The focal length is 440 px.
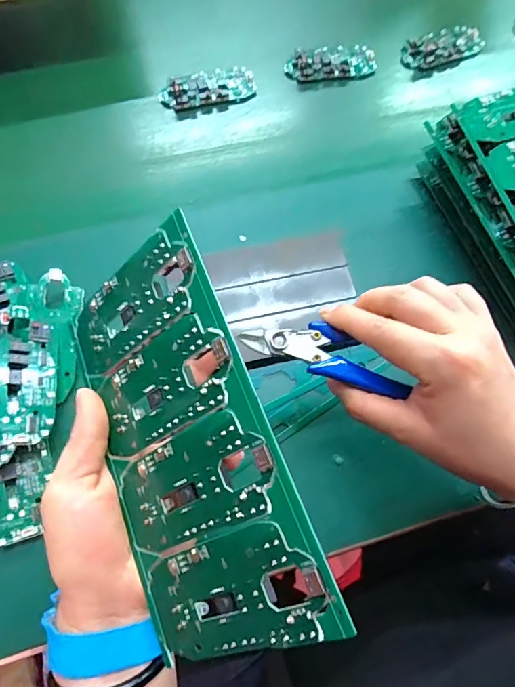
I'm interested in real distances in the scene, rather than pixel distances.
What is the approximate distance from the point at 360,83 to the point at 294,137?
4.55 inches

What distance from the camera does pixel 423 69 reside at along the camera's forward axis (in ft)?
1.55

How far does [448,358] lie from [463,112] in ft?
0.78

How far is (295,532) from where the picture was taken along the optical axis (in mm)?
171

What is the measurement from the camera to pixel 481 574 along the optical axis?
37.7 centimetres

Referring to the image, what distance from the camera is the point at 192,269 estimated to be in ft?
0.67

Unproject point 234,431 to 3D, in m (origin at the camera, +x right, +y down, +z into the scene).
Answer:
(-0.010, 0.038, 0.188)

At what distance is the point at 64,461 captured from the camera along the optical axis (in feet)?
0.73

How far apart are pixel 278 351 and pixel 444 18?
0.69 m

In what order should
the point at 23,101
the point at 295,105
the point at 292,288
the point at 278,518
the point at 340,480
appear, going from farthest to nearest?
the point at 23,101, the point at 295,105, the point at 292,288, the point at 340,480, the point at 278,518

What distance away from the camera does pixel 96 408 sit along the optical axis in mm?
236

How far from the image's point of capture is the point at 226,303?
351 mm

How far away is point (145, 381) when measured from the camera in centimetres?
22.3

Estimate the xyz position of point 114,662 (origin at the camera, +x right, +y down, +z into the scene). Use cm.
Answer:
(-7.2, 16.0, 22.2)

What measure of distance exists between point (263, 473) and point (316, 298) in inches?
8.13

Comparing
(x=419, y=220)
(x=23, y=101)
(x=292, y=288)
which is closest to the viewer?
(x=292, y=288)

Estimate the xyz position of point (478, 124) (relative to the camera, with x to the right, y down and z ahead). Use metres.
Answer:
(0.171, -0.169, 0.341)

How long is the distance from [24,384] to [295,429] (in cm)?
19.4

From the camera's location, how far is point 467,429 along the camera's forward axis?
219mm

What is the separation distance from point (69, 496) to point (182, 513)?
5.7 centimetres

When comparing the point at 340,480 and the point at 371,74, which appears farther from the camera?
the point at 371,74

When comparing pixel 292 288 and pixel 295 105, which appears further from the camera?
pixel 295 105

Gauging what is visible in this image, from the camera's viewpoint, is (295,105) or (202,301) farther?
(295,105)
